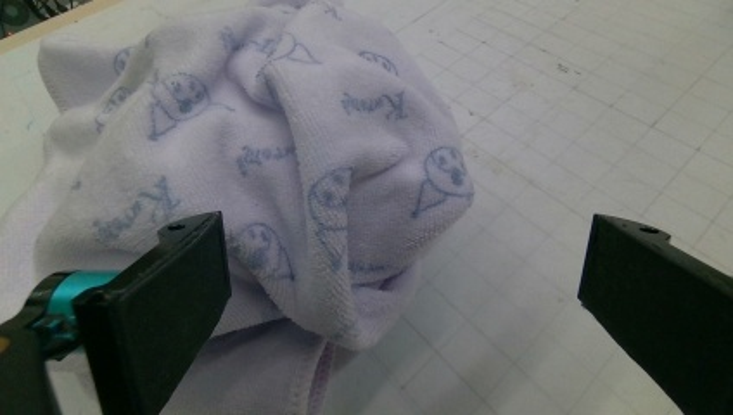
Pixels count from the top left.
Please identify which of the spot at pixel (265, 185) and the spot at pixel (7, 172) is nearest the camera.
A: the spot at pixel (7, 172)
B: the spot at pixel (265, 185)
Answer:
B
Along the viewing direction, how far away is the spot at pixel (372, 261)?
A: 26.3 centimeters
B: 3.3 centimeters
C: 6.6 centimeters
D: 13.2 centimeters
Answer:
D
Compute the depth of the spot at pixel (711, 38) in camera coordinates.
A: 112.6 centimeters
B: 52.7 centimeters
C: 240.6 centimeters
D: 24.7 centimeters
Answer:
D
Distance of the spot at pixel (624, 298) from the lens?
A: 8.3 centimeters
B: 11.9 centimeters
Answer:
A
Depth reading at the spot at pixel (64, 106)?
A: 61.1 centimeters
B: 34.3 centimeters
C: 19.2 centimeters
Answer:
C
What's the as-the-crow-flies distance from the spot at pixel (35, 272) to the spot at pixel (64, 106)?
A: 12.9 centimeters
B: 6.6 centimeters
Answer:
A
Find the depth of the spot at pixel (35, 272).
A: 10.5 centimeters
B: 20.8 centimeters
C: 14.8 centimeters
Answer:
A
